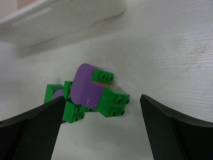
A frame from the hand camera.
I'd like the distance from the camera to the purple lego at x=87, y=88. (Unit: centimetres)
Somewhere near 16.4 centimetres.
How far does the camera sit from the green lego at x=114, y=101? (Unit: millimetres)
Depth: 155 millimetres.
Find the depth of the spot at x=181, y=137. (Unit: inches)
Roughly 2.6 inches.
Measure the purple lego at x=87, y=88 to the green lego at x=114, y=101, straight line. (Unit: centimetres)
Roughly 3.9 centimetres in a straight line.
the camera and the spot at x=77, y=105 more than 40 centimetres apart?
Nope
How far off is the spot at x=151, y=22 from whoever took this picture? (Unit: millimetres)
Looks like 189 millimetres.
